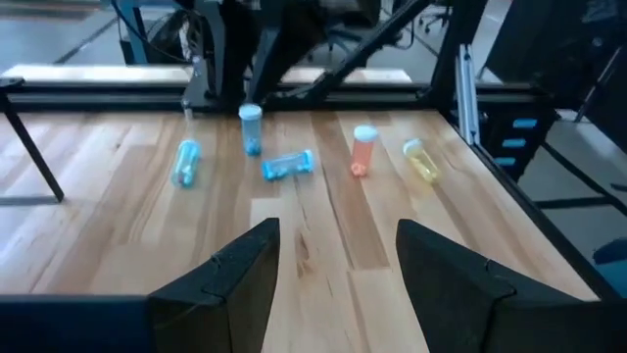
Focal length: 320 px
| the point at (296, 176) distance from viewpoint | 39.0 cm. |
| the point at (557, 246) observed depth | 32.8 cm. |
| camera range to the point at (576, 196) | 174.1 cm. |
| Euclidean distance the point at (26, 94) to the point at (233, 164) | 36.0 cm. |
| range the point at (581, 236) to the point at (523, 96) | 136.9 cm. |
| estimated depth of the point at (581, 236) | 151.6 cm. |
